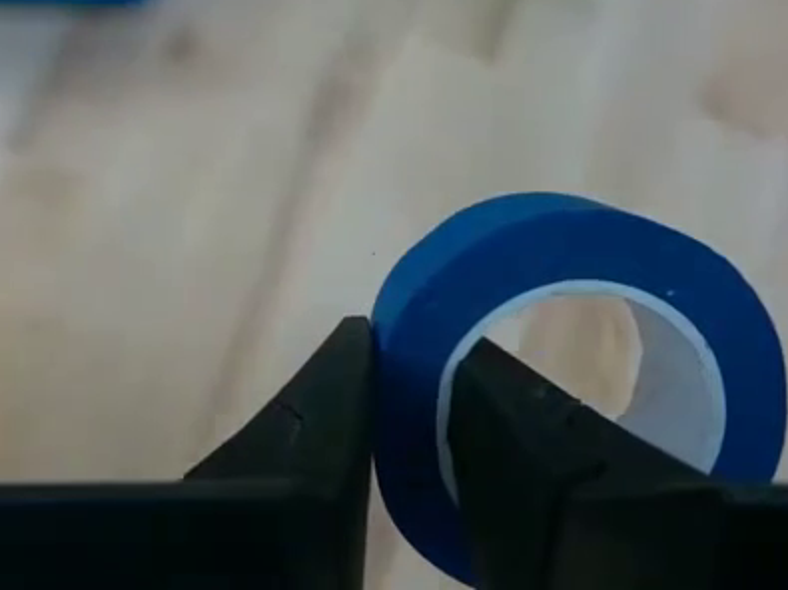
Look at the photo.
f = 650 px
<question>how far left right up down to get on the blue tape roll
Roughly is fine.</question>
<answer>right 17 millimetres, then up 21 millimetres</answer>
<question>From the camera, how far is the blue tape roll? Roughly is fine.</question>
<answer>approx. 95 millimetres</answer>
